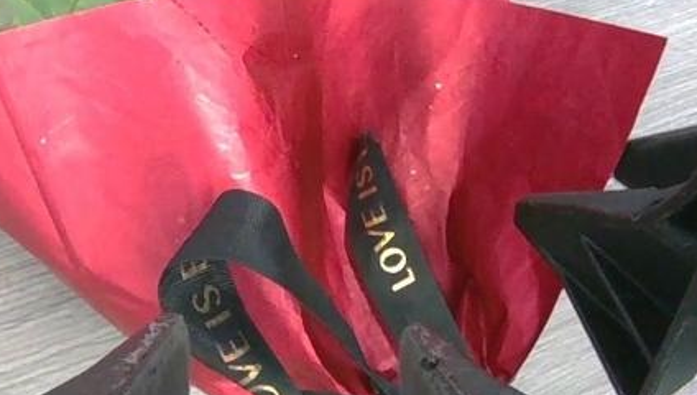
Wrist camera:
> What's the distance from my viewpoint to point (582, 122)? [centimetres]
26.8 cm
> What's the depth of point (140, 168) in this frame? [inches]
8.5 in
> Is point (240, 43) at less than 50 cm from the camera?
yes
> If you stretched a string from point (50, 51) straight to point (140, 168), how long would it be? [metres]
0.042 m
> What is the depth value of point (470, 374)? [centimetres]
10.7 cm
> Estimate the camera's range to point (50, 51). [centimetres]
20.2 cm
